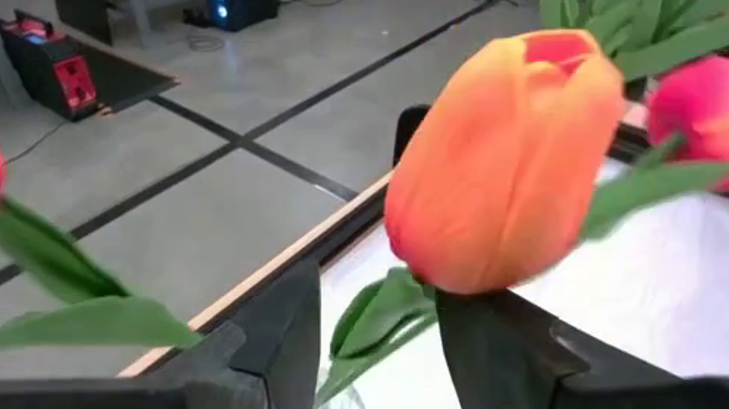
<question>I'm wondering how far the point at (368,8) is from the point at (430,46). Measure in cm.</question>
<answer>84.2 cm</answer>
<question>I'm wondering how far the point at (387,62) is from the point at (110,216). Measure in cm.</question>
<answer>187.4 cm</answer>
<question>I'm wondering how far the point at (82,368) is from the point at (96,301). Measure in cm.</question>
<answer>142.0 cm</answer>
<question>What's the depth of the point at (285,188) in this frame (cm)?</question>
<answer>194.9 cm</answer>
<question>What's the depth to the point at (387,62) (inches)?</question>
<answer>116.3 in</answer>
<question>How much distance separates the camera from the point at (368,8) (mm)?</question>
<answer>3721 mm</answer>
